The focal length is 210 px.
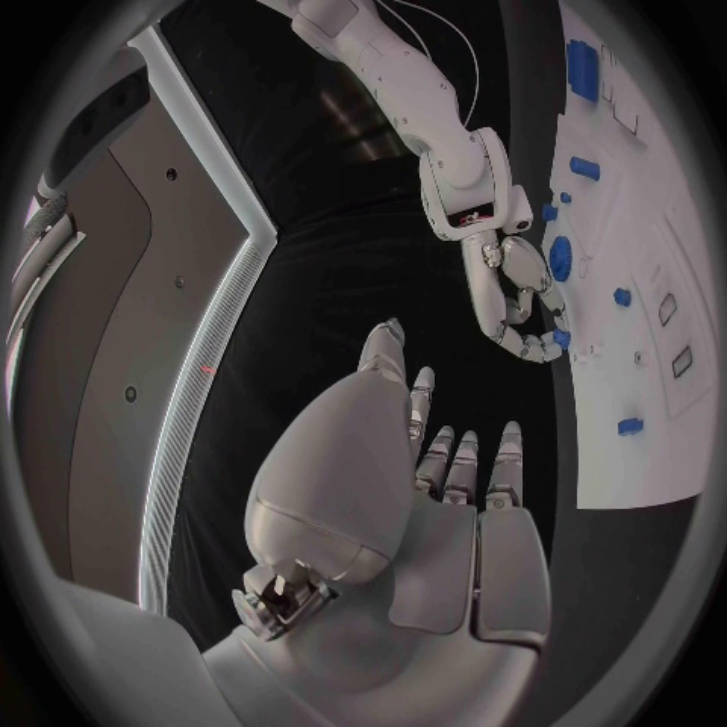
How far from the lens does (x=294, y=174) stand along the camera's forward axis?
3.396 feet

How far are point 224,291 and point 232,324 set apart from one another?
181 mm

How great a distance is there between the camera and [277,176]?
1063 mm

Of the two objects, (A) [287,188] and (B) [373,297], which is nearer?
(B) [373,297]

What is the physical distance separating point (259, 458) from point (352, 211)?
3.681 feet

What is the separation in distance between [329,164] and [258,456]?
1260mm

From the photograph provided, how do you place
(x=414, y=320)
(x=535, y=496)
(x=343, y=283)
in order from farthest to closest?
1. (x=343, y=283)
2. (x=414, y=320)
3. (x=535, y=496)

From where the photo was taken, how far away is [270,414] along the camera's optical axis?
0.79 meters

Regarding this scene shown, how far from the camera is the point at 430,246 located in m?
0.78

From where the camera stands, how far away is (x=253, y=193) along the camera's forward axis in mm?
1143

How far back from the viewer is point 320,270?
3.184 ft

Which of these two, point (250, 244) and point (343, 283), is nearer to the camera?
point (343, 283)

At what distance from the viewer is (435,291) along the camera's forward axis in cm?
69.9

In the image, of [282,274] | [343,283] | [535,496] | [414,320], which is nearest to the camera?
[535,496]

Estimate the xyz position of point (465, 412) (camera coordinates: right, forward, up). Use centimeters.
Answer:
(27.5, 53.4, -11.1)

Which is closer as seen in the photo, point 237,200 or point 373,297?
point 373,297

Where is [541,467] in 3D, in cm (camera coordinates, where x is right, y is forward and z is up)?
(46.0, 40.2, -22.1)

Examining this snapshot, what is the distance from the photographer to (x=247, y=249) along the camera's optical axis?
3.847 feet

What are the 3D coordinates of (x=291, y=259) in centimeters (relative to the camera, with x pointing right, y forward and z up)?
(-45.2, 111.3, 49.2)

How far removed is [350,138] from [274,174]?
0.56 m

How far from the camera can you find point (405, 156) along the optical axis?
2.753 ft

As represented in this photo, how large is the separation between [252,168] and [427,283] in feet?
4.50

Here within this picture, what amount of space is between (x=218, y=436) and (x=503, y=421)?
3.991ft
